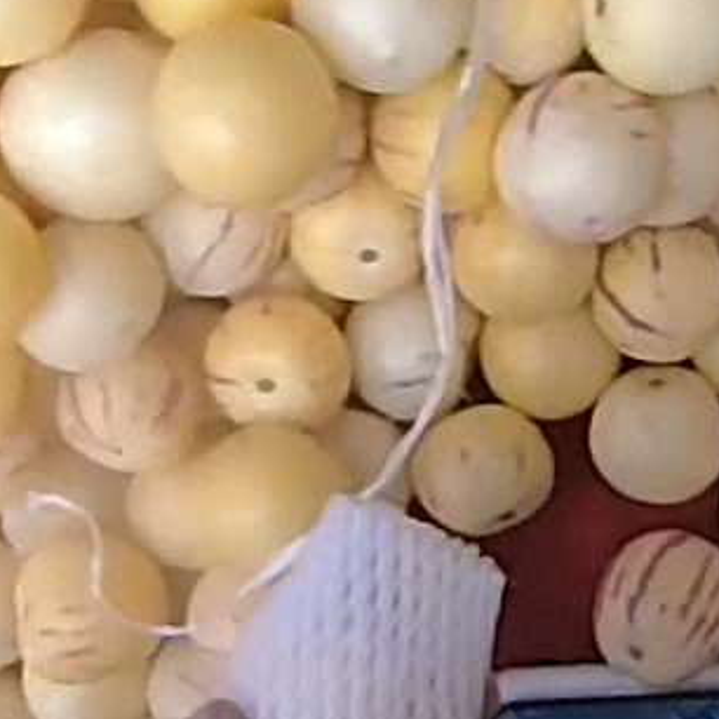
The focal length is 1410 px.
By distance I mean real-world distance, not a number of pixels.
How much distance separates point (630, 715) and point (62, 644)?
0.706 ft

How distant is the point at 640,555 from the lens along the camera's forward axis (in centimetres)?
53.0

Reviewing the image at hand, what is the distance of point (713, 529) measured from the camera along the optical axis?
54.0 centimetres

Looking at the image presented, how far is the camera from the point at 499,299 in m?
0.50

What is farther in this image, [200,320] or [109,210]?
[200,320]

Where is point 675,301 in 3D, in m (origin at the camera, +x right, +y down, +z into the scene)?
(0.113, -0.021, 0.501)

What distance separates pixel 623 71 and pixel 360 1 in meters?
0.09

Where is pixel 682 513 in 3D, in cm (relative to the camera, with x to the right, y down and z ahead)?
(12.6, 6.0, 54.2)

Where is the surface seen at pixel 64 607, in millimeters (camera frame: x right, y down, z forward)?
(-107, 91, 527)

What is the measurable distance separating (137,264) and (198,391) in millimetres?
59

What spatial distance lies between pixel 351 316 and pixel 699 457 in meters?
0.15

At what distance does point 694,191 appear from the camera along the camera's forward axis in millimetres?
490

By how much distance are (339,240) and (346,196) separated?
0.02 metres

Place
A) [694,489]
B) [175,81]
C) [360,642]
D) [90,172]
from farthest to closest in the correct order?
[694,489]
[90,172]
[175,81]
[360,642]

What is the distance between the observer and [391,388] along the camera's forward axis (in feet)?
1.79

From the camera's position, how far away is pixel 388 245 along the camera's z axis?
20.27 inches

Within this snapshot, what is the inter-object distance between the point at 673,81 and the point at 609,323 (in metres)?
0.10

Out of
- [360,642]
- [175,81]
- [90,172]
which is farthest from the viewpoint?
[90,172]

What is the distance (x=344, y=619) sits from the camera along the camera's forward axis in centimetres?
33.8

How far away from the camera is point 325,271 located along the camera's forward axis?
522 mm

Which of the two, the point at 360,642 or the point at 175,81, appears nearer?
the point at 360,642

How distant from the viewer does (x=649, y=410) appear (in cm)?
53.2

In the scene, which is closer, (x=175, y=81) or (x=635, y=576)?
(x=175, y=81)
